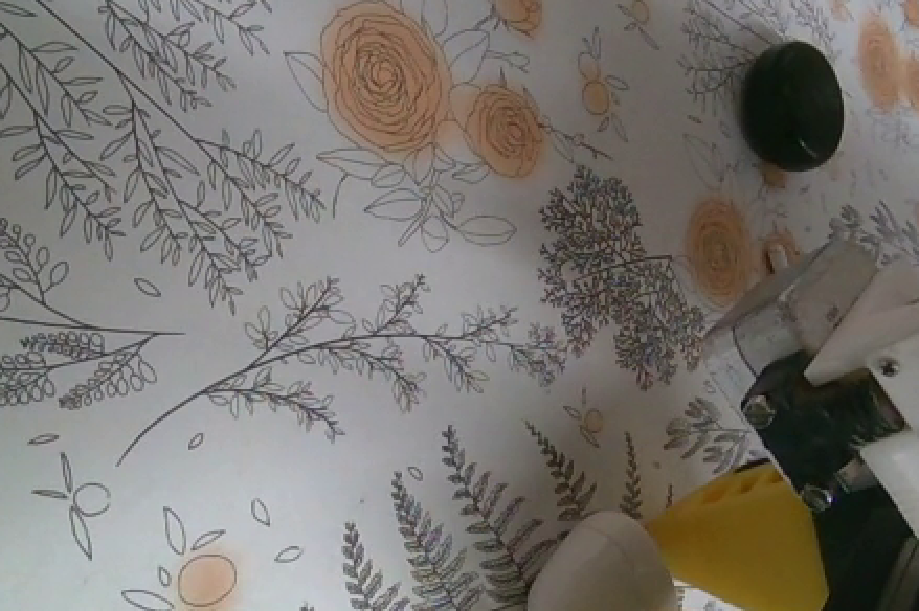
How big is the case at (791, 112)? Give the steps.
True span ≈ 4.8 cm
Edges: (791, 42), (791, 172)
Apparent span = 172 − 42 = 130 px
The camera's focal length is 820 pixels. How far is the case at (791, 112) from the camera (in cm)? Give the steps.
Distance = focal length × true span / apparent span = 820 × 4.8 / 130 = 30.3 cm
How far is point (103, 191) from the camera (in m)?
0.17
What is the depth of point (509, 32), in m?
0.24
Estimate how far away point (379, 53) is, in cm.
20.9
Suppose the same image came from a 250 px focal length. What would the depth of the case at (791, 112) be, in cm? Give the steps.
Distance = focal length × true span / apparent span = 250 × 4.8 / 130 = 9.2 cm
